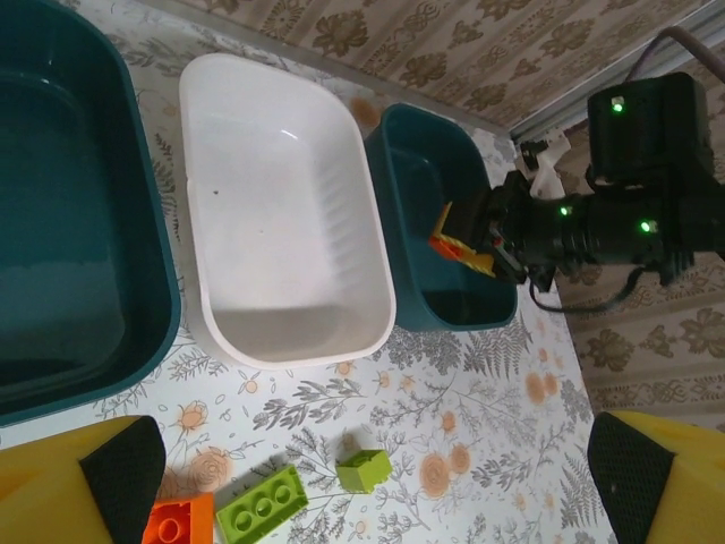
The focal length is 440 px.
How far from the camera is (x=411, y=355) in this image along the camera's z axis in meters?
0.45

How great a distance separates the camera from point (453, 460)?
44.5 cm

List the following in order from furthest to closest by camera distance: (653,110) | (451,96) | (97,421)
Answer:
(451,96) → (653,110) → (97,421)

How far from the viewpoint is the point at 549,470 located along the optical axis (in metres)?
0.54

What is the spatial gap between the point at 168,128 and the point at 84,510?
0.35 m

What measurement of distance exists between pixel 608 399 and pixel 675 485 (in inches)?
28.56

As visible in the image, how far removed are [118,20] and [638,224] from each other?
436mm

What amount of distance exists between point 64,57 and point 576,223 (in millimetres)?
379

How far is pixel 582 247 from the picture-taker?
0.33 metres

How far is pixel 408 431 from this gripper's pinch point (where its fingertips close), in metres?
0.35

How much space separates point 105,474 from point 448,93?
679mm

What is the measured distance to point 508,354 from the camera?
21.95 inches

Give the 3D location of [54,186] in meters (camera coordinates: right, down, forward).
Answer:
(-0.208, -0.058, 0.292)

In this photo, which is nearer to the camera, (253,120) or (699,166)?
(699,166)

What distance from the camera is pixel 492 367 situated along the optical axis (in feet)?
1.74

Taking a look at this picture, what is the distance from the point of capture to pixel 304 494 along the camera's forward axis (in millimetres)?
324

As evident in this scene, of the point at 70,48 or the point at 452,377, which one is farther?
the point at 452,377

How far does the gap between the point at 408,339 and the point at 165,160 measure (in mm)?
279

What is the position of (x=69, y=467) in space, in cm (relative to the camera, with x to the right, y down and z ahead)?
(-4.7, 3.1, 6.9)

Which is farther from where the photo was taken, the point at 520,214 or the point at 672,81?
the point at 520,214

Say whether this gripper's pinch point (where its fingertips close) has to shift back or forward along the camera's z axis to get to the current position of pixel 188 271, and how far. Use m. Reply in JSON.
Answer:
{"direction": "forward", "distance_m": 0.200}

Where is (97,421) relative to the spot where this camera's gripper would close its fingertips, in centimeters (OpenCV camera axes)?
(-16.8, 5.8, 17.7)

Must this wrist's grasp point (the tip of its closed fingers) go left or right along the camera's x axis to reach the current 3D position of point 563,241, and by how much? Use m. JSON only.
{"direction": "right", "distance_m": 0.151}

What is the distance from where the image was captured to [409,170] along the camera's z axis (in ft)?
1.77

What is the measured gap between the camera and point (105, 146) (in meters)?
0.31

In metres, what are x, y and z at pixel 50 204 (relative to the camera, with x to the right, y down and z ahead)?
(-0.208, -0.045, 0.287)

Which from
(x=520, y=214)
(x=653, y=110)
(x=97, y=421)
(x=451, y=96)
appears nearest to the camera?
(x=97, y=421)
